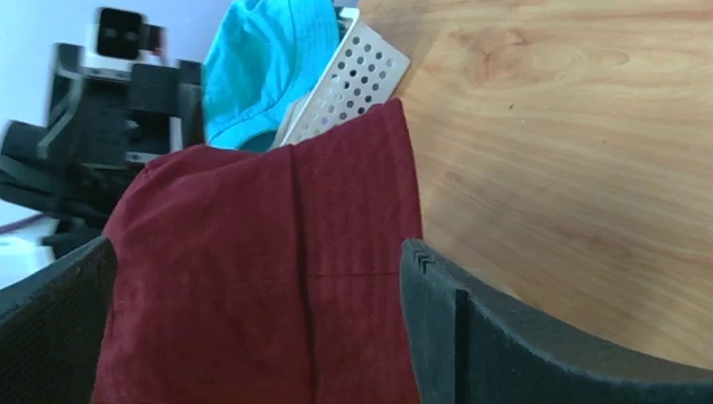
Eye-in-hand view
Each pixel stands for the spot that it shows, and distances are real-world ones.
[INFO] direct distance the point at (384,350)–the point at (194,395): 3 inches
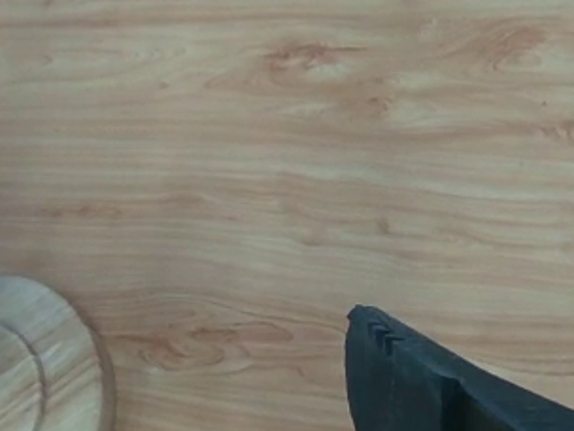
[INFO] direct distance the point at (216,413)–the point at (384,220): 5 inches
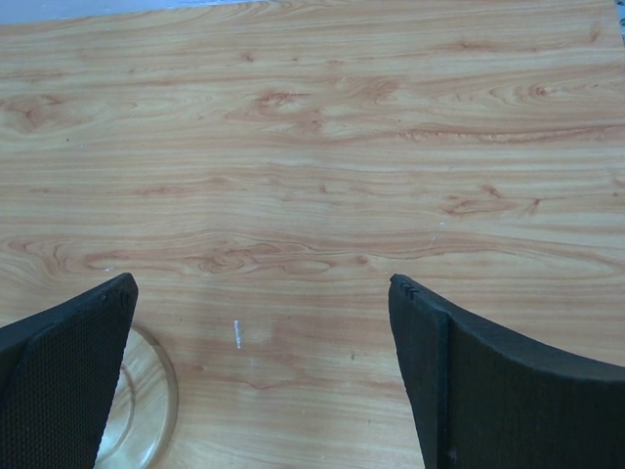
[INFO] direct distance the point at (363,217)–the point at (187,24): 13 inches
